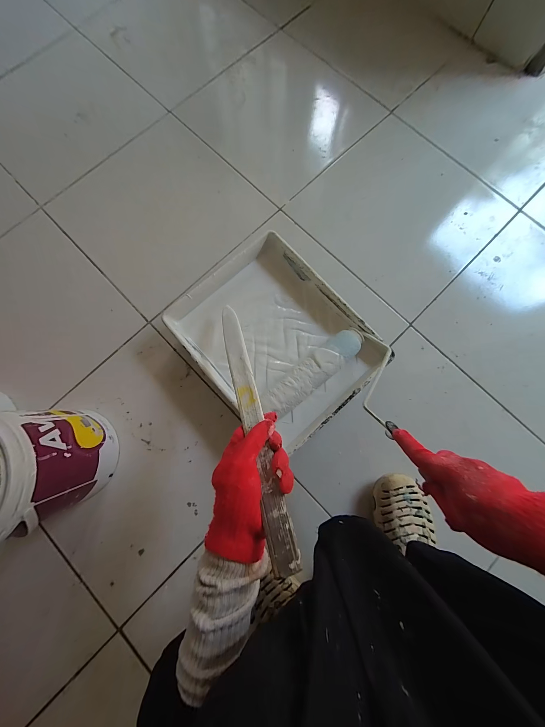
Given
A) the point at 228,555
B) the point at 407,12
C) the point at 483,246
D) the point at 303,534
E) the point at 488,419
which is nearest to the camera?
the point at 228,555

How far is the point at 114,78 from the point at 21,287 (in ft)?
2.01

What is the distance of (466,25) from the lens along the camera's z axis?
637mm

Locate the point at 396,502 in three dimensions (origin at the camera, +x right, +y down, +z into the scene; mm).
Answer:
(213, 239, 419)

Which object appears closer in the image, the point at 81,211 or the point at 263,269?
the point at 263,269

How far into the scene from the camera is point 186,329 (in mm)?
480

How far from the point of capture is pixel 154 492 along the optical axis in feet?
1.55

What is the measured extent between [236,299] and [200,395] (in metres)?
0.21

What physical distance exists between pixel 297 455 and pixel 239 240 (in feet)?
1.65

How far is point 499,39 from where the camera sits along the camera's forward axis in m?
0.62

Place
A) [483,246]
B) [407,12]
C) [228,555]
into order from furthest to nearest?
[407,12] → [483,246] → [228,555]

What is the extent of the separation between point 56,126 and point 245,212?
20.78 inches

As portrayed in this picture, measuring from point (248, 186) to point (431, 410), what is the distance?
2.121 feet

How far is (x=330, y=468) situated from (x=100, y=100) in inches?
42.53

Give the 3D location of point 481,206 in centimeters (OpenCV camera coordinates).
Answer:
(48.5, -36.4, 56.7)

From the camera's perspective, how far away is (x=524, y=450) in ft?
1.59

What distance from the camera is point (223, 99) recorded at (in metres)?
0.60

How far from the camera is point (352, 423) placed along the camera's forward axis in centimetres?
49.1

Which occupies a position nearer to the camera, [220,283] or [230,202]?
[220,283]

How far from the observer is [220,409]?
49.3cm

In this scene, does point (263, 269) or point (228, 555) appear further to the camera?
point (263, 269)

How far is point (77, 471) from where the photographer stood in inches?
15.03

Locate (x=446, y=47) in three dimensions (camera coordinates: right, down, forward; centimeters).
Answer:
(48.4, -87.8, 67.9)
